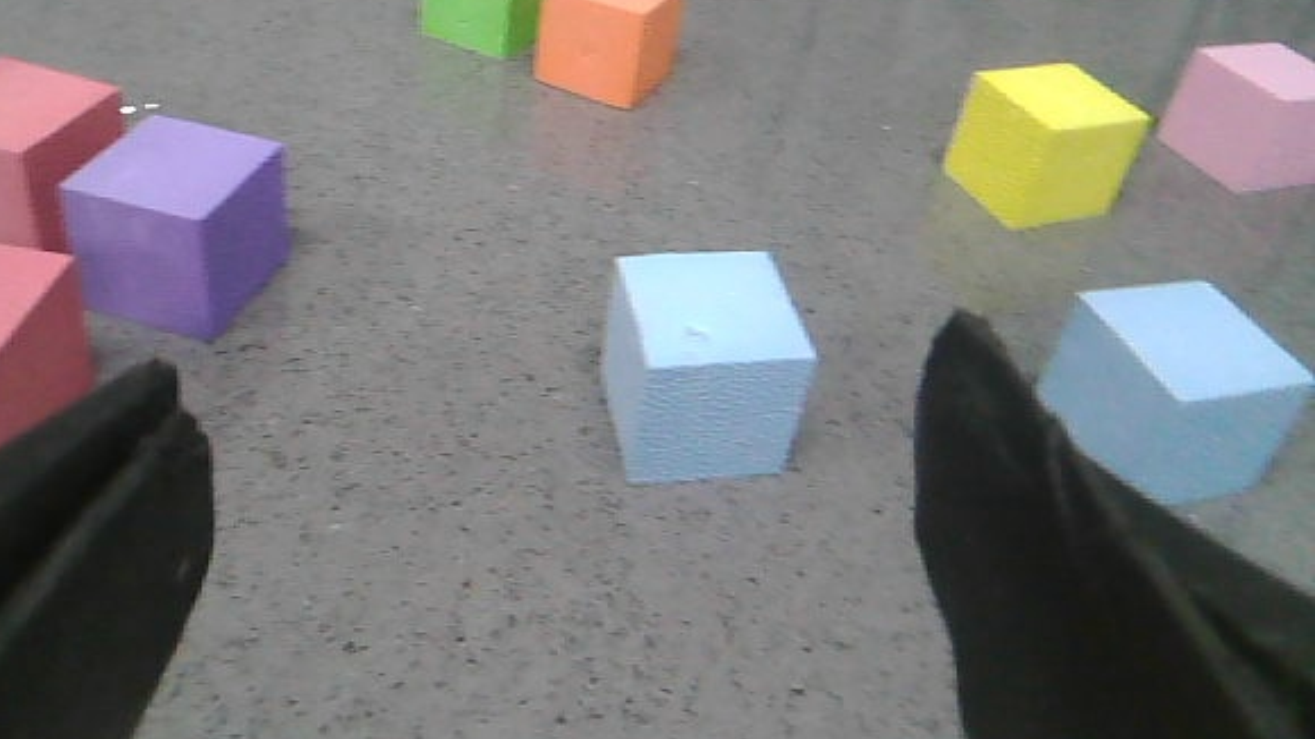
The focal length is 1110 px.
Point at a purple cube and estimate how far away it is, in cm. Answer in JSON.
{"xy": [177, 209], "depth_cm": 41.3}
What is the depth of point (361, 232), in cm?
51.2
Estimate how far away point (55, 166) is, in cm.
45.2
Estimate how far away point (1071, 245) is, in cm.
55.4
